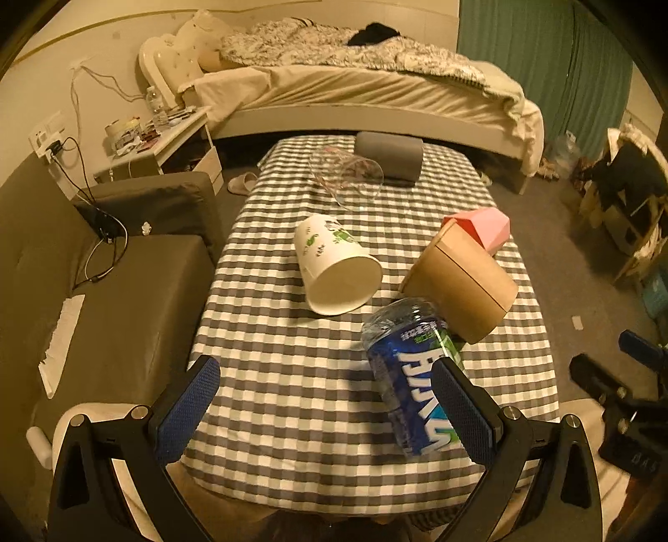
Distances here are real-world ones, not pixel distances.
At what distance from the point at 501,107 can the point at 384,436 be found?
1450 mm

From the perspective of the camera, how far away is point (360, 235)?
0.999 ft

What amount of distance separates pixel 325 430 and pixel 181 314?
1.626ft

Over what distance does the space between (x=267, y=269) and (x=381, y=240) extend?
138 mm

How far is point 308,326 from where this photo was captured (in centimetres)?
24.1

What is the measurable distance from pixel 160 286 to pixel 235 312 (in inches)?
16.04

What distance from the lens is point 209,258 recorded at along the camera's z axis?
695 millimetres

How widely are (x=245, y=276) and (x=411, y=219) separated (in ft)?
0.725

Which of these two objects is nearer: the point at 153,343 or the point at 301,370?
the point at 301,370

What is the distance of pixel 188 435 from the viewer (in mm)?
74

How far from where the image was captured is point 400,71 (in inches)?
32.38

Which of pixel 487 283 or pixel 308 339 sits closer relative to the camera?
pixel 487 283

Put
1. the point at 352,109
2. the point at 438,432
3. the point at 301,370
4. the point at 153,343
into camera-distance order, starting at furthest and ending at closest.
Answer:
the point at 352,109 → the point at 153,343 → the point at 301,370 → the point at 438,432

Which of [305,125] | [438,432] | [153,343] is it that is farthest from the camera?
[305,125]

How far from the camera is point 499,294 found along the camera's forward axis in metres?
0.173

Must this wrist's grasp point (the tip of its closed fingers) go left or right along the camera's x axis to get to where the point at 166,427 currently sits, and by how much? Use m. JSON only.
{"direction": "left", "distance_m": 0.051}

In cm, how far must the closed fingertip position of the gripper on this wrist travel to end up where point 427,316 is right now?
8.4

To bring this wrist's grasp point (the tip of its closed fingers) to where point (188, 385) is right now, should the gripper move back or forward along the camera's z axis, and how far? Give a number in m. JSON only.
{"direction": "back", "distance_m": 0.049}

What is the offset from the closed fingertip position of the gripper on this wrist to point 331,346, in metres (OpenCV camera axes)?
(0.006, 0.021, 0.099)

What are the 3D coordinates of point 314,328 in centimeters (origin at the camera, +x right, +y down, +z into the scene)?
(-0.9, 4.0, 23.9)

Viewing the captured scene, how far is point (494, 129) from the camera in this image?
914mm

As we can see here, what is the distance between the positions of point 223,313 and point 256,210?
0.515ft

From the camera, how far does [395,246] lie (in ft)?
0.966

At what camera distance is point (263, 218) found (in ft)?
1.066

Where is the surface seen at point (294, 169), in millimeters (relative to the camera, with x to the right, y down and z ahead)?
(-50, -191, 390)

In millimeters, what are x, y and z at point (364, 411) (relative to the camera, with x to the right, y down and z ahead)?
(33, 105, 195)
